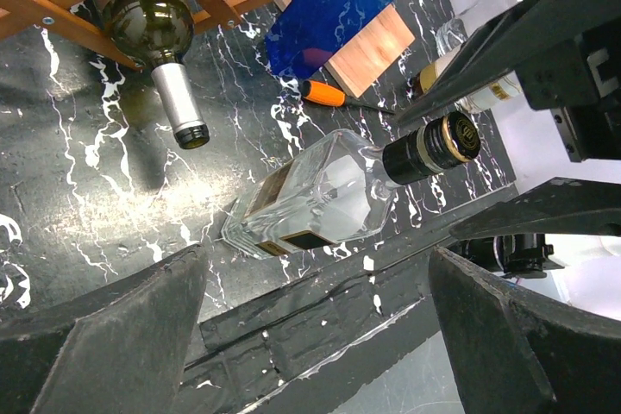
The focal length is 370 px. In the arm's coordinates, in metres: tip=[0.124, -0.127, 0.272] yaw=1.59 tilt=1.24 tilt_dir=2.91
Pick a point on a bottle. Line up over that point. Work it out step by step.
Bottle: pixel (317, 206)
Going straight down, the gripper lands at: (163, 291)
Error right in the picture ≈ 0.056 m
Error up in the picture ≈ 0.050 m
Picture right, in the arm's axes = (cos(yaw), sin(yaw)) = (cos(1.59), sin(1.59)) = (-0.019, 1.000)
Picture up, in the arm's axes = (-sin(yaw), cos(yaw)) = (-1.000, -0.019)
Move = error right · picture right + error up · picture up = 0.056 · (-0.019, 1.000) + 0.050 · (-1.000, -0.019) = (-0.051, 0.055) m
Goal = tip + move = (0.124, -0.127) + (-0.051, 0.055) = (0.073, -0.072) m
Length of the move = √((-0.051)² + 0.055²) = 0.075 m
Already lined up (within 0.02 m)? 0.075 ≥ 0.02, so no
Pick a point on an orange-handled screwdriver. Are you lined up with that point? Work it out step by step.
Orange-handled screwdriver: pixel (320, 94)
Going straight down, the gripper lands at: (163, 291)
Error right in the picture ≈ 0.163 m
Error up in the picture ≈ 0.261 m
Picture right, in the arm's axes = (cos(yaw), sin(yaw)) = (cos(1.59), sin(1.59)) = (-0.019, 1.000)
Picture up, in the arm's axes = (-sin(yaw), cos(yaw)) = (-1.000, -0.019)
Move = error right · picture right + error up · picture up = 0.163 · (-0.019, 1.000) + 0.261 · (-1.000, -0.019) = (-0.264, 0.158) m
Goal = tip + move = (0.124, -0.127) + (-0.264, 0.158) = (-0.140, 0.031) m
Length of the move = √((-0.264)² + 0.158²) = 0.308 m
Lined up (within 0.02 m)? 0.308 ≥ 0.02, so no
